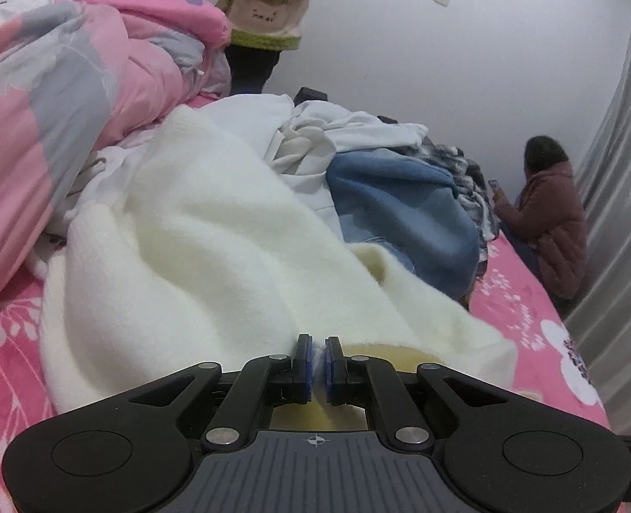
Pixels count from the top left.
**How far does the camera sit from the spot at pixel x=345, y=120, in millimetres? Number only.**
338

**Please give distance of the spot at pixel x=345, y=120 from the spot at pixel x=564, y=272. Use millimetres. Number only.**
1246

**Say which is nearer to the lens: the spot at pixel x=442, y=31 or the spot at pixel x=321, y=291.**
spot at pixel x=321, y=291

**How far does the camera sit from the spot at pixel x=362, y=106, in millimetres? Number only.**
1592

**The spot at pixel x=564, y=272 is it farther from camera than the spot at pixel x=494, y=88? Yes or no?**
No.

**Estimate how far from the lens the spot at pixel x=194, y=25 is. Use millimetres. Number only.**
608

